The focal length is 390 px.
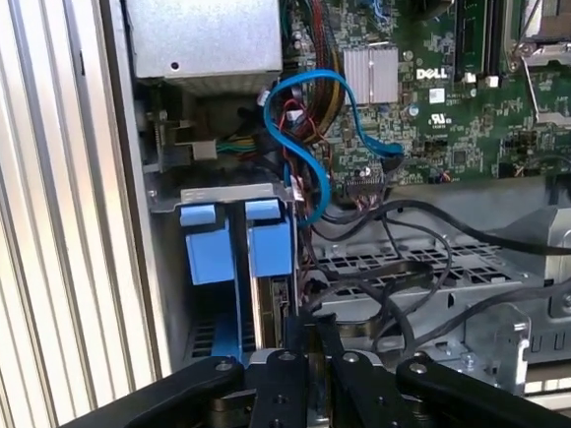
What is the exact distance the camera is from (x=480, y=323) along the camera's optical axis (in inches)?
10.56

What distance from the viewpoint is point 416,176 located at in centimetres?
34.4

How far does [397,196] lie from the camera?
0.355m

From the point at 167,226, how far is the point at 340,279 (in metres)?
0.149

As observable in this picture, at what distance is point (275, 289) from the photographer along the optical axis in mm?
207

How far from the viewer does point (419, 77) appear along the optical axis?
32.3cm

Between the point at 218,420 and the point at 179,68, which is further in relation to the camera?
the point at 179,68

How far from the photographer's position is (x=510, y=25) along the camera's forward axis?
0.322 metres

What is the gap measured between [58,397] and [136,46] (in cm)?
34.5

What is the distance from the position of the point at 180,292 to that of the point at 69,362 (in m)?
0.188

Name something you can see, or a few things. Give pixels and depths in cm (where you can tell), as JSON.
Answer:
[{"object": "blue wire", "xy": [320, 173]}, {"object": "disk", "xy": [269, 309], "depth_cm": 20.9}, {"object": "green board", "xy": [473, 118], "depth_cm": 33.8}]

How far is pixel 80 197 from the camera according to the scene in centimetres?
32.5

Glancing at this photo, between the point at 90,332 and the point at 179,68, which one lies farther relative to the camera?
the point at 90,332

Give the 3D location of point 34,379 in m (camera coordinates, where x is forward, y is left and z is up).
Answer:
(0.349, 0.230, -0.152)

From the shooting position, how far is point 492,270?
12.08 inches

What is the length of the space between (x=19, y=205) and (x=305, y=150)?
0.255 metres

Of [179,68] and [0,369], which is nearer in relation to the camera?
[179,68]

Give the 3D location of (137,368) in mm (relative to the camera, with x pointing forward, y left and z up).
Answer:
(361, 139, -145)
